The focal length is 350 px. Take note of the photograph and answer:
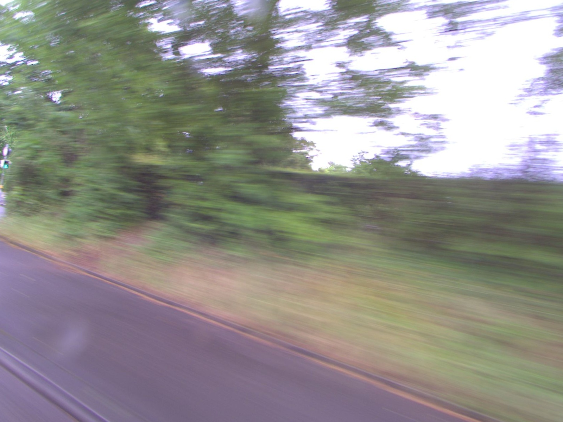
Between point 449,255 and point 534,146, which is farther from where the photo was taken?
point 449,255

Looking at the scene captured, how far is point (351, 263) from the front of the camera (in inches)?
189

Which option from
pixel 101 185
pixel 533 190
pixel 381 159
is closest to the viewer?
pixel 533 190

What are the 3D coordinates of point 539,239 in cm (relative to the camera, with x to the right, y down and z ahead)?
(271, 29, 376)

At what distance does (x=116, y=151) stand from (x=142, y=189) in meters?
2.38

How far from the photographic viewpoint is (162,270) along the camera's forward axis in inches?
227

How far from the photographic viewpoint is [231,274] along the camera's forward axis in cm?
531

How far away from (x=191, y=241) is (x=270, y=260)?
167cm

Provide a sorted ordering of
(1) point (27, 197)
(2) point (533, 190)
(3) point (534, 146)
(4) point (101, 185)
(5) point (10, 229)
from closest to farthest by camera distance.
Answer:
(3) point (534, 146), (2) point (533, 190), (4) point (101, 185), (5) point (10, 229), (1) point (27, 197)

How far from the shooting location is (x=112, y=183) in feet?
25.3

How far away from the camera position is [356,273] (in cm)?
462

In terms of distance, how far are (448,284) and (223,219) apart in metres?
3.17

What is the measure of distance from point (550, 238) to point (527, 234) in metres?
0.21

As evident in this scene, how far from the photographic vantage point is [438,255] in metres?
5.09

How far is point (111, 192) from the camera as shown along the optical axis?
7.46 metres

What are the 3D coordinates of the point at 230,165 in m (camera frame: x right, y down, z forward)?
(-0.83, -0.70, 5.61)

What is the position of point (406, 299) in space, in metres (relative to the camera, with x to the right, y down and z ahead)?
(1.48, 1.02, 4.17)

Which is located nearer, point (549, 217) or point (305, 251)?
point (549, 217)

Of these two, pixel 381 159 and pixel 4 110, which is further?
pixel 4 110

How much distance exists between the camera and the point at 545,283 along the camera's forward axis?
3850mm

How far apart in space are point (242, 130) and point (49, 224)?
686 cm

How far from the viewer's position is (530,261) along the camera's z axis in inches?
145

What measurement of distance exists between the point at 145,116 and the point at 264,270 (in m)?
3.53
